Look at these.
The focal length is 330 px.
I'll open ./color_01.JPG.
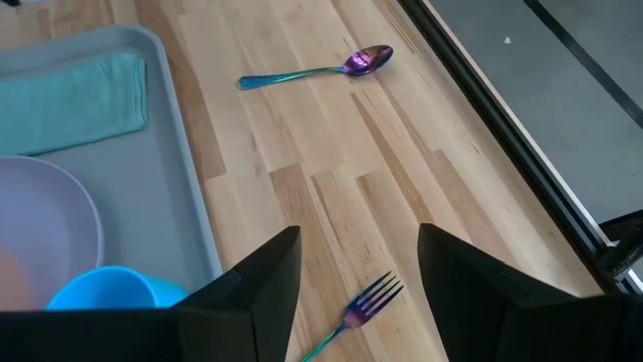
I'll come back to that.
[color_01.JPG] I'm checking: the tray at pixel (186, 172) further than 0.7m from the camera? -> No
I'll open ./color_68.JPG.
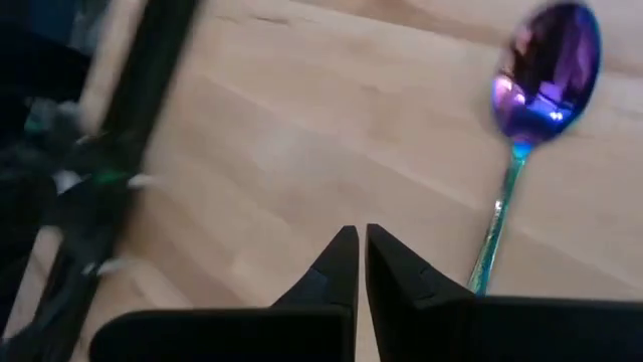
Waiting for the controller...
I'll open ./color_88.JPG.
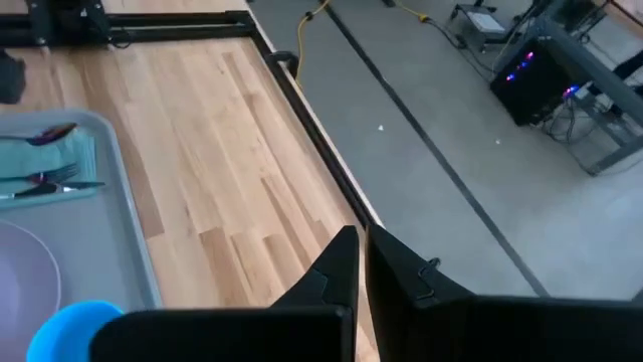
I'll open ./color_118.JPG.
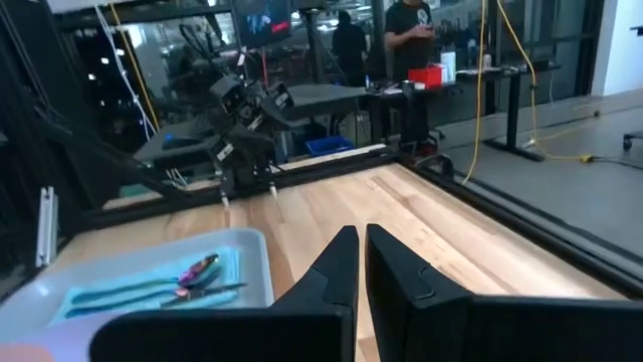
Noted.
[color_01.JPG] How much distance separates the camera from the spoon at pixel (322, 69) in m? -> 0.441m
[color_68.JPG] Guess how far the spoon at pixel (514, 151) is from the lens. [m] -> 0.171m
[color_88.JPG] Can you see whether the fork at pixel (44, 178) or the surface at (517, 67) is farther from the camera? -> The surface at (517, 67)
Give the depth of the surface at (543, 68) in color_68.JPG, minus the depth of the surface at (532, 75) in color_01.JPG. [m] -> -1.356m
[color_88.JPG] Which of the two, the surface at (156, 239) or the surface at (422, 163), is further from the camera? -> The surface at (422, 163)
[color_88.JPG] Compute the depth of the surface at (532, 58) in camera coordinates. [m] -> 2.437m
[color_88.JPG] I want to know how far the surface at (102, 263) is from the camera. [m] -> 0.456m
